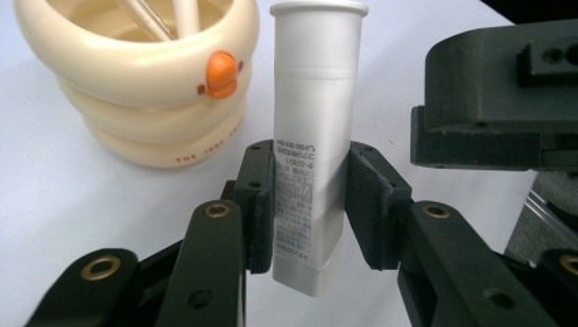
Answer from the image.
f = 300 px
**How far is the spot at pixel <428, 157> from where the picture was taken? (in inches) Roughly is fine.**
4 in

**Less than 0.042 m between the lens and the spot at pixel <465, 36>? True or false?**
False

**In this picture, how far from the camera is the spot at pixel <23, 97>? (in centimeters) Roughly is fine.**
19 cm

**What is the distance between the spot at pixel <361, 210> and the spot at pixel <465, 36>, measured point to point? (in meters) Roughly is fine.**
0.05 m

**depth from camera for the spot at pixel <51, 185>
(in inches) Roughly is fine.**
7 in

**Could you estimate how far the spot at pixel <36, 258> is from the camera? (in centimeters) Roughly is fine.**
16 cm

